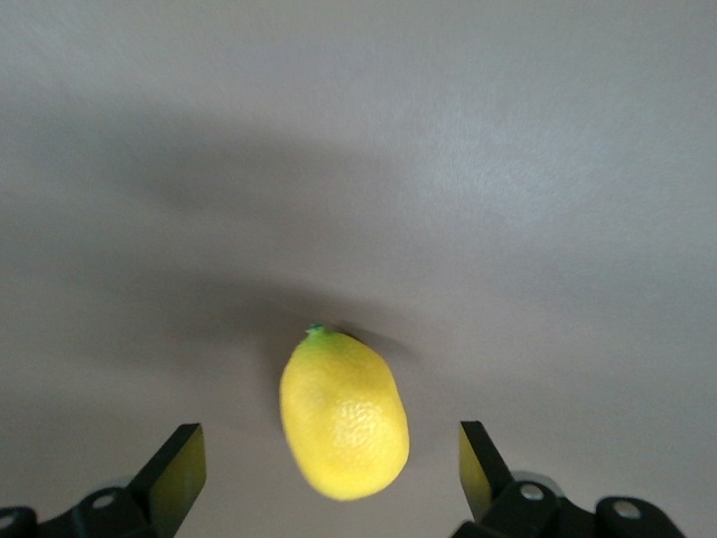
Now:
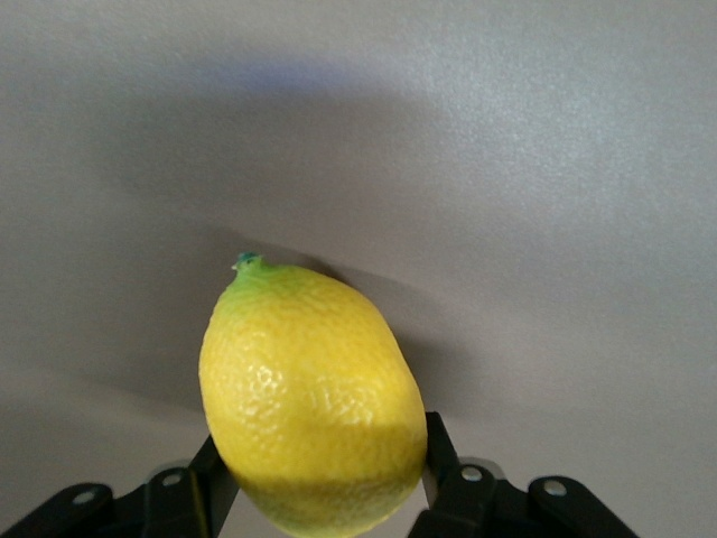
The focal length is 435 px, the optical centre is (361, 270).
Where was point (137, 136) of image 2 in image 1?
[252, 246]
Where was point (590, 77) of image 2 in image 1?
[517, 206]
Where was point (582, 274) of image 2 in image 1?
[523, 316]
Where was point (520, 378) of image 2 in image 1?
[491, 383]
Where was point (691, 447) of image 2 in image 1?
[604, 423]
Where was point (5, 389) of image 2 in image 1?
[148, 410]
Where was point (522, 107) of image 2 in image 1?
[480, 222]
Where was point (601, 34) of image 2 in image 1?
[520, 183]
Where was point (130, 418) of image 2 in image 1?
[233, 426]
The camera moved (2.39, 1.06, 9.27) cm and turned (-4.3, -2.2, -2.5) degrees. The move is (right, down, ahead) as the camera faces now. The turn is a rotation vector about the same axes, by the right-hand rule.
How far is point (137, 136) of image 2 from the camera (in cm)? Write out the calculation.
In image 1: (252, 246)
Lens distortion: small
Without the rotation = (252, 246) rotated by (4.3, 2.2, 2.5) degrees = (271, 209)
Disparity in x = 271 - 137 = 134 px
Pixels from centre = 271 - 361 = -90 px
Depth = (focal length · move right - pixels from centre · move ahead) / disparity = (435 · 2.39 - (-90) · 9.27) / 134 = (1039.65 - (-834.3)) / 134 = 1873.95 / 134 = 14.0 cm
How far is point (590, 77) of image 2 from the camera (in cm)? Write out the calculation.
In image 1: (517, 206)
Lens distortion: small
Without the rotation = (517, 206) rotated by (4.3, 2.2, 2.5) degrees = (542, 178)
Disparity in y = 178 - 77 = 101 px
Pixels from centre = 178 - 270 = -92 px
Depth = (focal length · move down - pixels from centre · move ahead) / disparity = (435 · 1.06 - (-92) · 9.27) / 101 = (461.1 - (-852.84)) / 101 = 1313.94 / 101 = 13.0 cm
